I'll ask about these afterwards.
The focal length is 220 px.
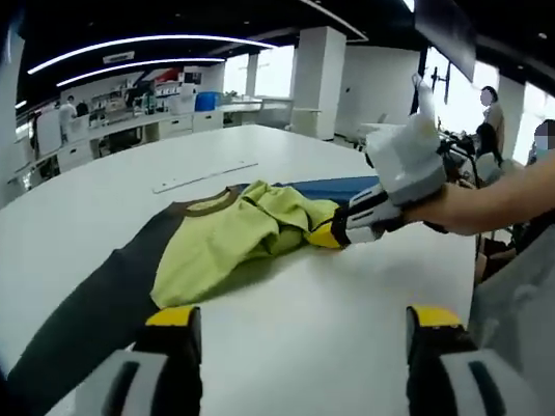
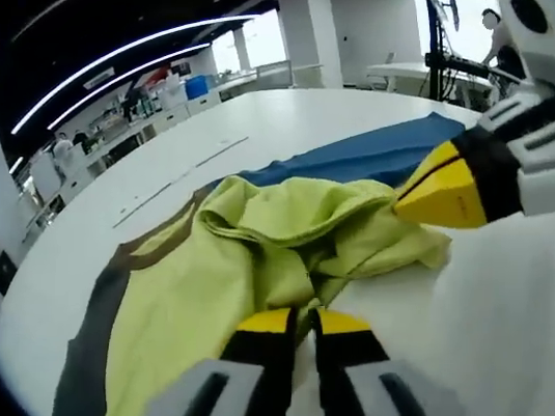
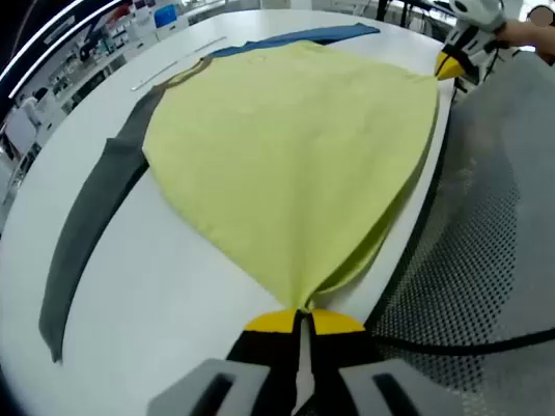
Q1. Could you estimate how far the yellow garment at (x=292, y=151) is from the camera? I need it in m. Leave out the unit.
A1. 0.192

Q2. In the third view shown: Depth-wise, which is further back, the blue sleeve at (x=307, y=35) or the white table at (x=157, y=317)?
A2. blue sleeve

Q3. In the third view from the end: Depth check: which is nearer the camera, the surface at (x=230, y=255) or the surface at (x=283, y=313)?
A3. surface at (x=283, y=313)

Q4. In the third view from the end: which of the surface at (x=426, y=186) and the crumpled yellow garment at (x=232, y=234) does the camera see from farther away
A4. crumpled yellow garment at (x=232, y=234)

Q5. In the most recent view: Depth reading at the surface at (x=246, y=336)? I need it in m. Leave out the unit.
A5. 0.082

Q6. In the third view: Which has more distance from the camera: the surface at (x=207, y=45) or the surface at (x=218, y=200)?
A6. surface at (x=207, y=45)

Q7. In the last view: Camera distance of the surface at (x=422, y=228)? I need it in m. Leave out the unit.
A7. 0.146

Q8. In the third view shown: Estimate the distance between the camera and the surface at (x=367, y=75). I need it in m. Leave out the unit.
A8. 0.260

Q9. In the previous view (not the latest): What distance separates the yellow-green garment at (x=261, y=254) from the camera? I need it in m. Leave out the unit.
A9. 0.149

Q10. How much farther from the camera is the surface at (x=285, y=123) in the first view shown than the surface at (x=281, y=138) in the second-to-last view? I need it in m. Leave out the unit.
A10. 2.368

